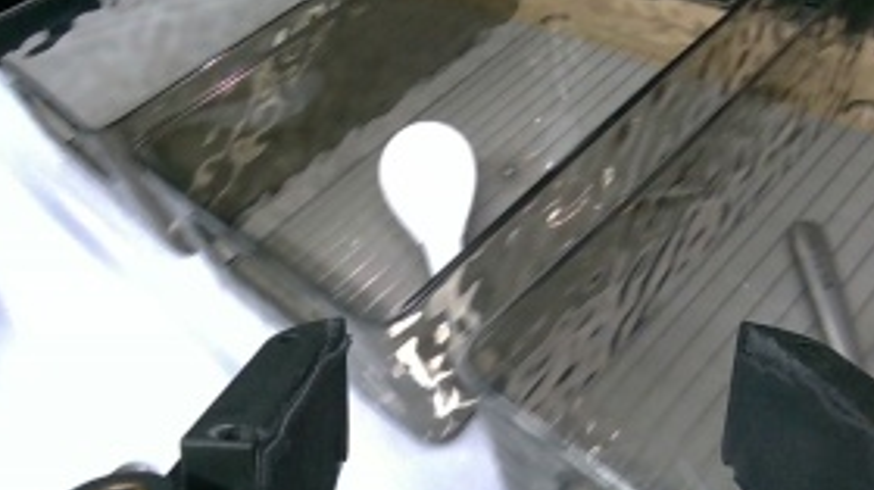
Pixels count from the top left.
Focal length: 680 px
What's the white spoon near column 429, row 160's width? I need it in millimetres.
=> Roughly 43 millimetres
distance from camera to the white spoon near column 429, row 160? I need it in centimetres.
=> Roughly 31.1 centimetres
